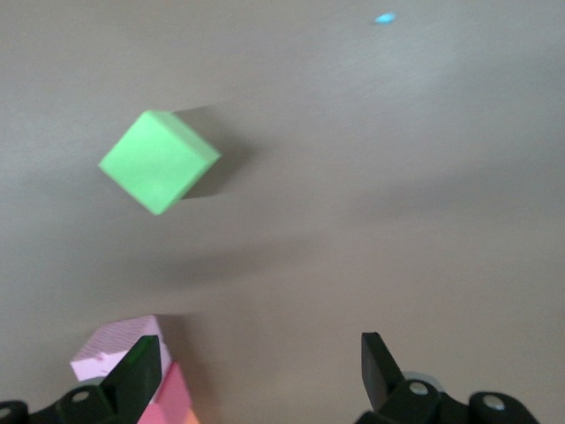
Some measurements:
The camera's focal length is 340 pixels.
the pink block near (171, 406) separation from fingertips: 253 mm
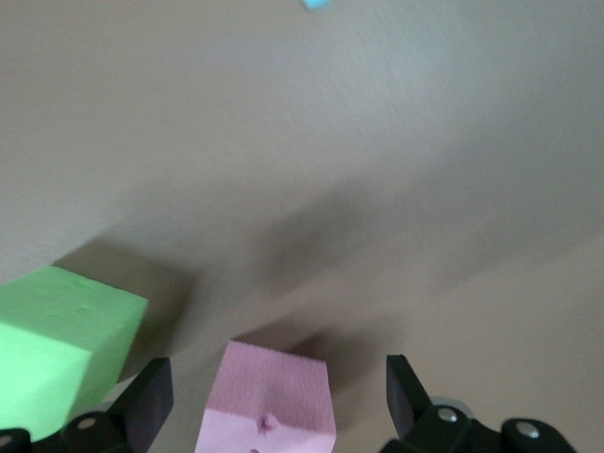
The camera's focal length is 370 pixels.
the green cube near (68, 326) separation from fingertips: 98 mm
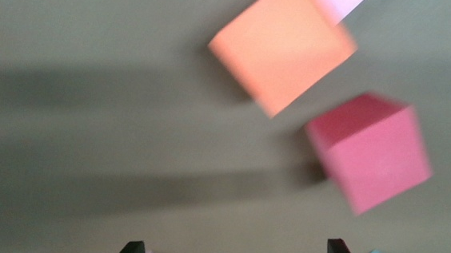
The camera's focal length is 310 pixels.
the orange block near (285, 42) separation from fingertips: 116 mm
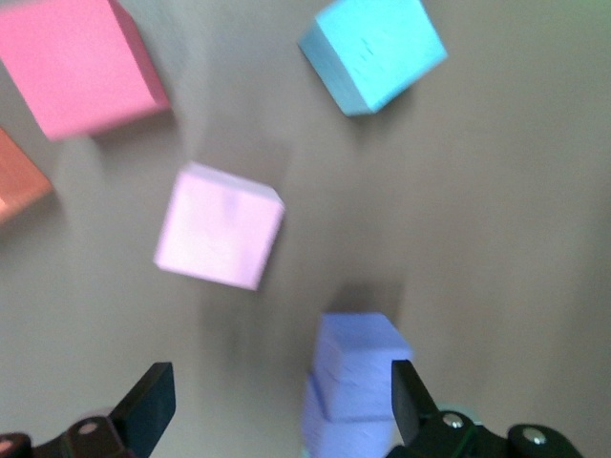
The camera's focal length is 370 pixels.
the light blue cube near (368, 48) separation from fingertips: 178 mm
